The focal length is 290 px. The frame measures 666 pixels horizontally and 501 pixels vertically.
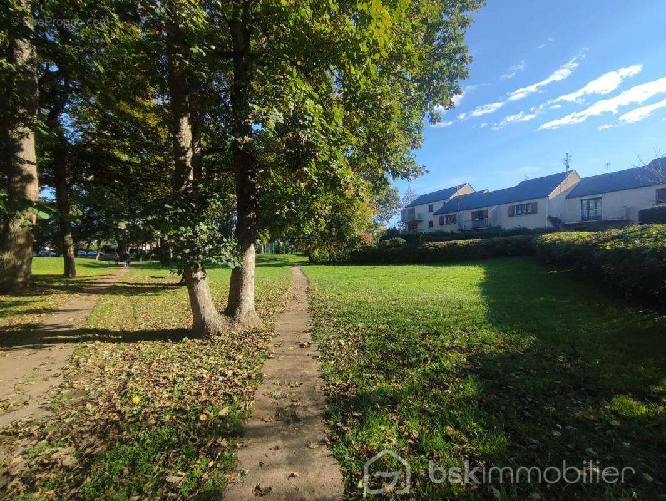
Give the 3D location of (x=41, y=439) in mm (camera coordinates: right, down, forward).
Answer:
(-3066, 1986, 3012)

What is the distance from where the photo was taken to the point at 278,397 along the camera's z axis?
146 inches

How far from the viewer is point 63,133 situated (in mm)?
13758

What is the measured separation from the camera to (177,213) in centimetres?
458

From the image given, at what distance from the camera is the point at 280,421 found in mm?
3211

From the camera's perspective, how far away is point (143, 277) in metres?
18.8

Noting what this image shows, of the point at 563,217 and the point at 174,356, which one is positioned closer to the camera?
the point at 174,356

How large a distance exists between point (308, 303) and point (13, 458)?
23.9 feet

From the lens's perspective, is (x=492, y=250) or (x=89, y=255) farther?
(x=89, y=255)

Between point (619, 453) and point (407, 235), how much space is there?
32.6 meters

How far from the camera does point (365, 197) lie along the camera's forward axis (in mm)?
6176

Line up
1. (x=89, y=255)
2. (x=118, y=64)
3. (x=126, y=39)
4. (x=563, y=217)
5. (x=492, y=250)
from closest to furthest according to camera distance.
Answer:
(x=126, y=39) → (x=118, y=64) → (x=492, y=250) → (x=563, y=217) → (x=89, y=255)

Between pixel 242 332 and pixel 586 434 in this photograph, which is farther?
pixel 242 332

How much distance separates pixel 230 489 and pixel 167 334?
504 cm

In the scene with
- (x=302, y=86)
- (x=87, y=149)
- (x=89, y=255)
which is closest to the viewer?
(x=302, y=86)

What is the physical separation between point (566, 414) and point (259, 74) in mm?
6642

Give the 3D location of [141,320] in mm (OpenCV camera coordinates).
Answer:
(-5199, 1914, 7781)

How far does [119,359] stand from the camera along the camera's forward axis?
5.21m

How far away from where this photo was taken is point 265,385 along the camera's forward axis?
161 inches

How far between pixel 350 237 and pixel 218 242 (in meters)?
20.4

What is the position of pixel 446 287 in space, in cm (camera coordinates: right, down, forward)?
(398, 131, 1004)

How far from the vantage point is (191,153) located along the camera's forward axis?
5.76m

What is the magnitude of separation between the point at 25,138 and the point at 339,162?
34.4 ft
